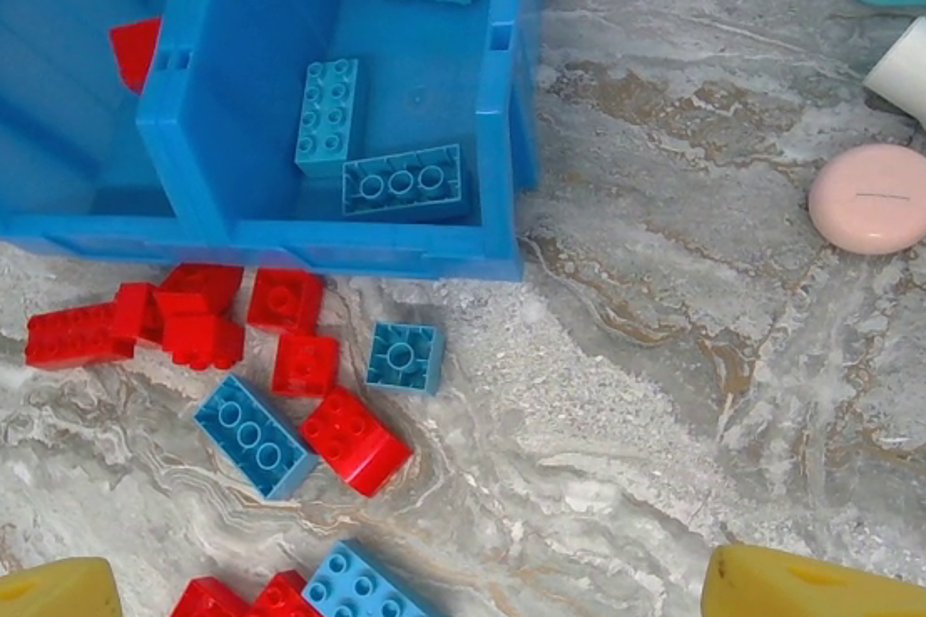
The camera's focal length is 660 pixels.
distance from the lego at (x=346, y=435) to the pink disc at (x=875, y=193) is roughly 257 mm
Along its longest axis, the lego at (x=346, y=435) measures 49 mm.
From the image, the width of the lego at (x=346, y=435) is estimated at 31 mm.
